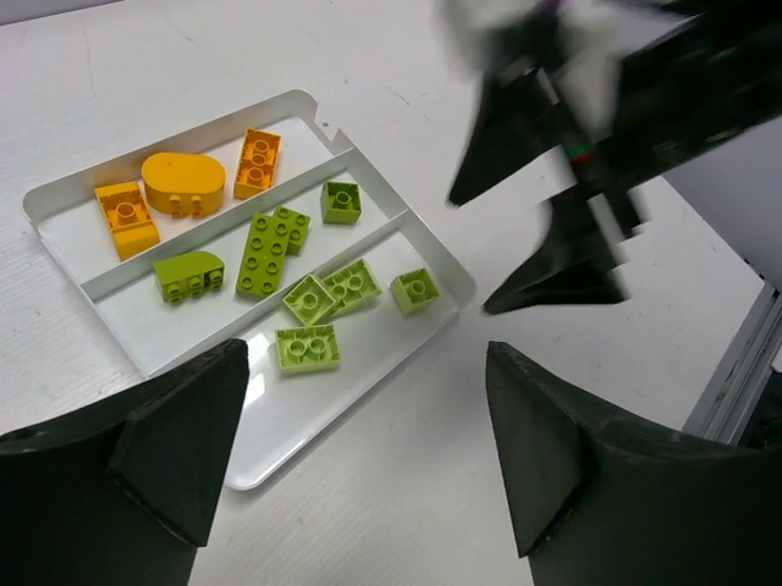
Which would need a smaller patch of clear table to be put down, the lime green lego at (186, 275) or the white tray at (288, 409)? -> the lime green lego
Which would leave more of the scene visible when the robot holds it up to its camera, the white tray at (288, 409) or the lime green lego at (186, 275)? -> the lime green lego
